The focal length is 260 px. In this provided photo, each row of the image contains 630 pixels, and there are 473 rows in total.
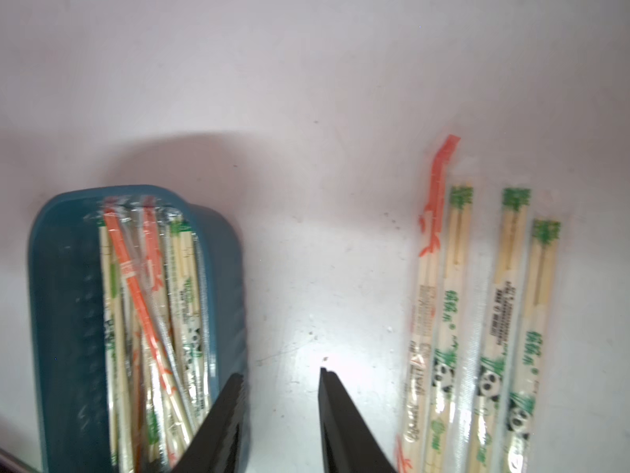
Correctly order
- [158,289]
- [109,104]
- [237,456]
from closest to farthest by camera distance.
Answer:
1. [237,456]
2. [158,289]
3. [109,104]

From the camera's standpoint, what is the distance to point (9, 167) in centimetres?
26.4

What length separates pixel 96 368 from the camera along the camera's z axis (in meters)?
0.22

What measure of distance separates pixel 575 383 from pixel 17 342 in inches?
20.12

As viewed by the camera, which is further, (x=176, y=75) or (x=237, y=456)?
(x=176, y=75)

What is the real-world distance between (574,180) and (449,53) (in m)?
0.10

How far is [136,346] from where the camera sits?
0.696 feet

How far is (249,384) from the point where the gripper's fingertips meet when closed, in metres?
0.14

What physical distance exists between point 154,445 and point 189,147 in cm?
24.3

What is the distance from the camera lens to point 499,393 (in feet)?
0.58

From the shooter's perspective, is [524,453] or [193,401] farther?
[193,401]

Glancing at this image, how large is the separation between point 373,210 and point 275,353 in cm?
12.7

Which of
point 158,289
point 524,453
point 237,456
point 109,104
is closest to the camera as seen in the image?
point 237,456

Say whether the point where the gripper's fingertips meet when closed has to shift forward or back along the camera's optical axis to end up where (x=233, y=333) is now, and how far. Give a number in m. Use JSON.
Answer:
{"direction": "forward", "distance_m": 0.083}

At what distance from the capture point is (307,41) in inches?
7.68

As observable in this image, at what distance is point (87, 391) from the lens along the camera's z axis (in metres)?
0.22

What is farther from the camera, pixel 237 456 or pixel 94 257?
pixel 94 257

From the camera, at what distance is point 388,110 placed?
0.610 feet

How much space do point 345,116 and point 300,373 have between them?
18.2 centimetres

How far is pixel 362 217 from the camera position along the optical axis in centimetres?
19.0

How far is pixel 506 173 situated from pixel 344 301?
0.412 ft

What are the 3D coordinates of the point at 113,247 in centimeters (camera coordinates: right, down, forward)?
(-17.2, 0.9, 20.9)

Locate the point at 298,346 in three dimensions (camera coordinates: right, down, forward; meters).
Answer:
(-0.014, 0.078, 0.203)

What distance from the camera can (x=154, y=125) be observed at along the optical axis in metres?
0.22

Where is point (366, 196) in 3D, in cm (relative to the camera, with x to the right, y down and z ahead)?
(3.4, -2.6, 19.0)

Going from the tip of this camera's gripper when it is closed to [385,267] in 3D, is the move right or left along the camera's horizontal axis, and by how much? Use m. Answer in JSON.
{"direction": "right", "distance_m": 0.057}

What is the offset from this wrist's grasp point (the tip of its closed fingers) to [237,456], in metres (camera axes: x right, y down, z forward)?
(-0.016, 0.015, -0.012)
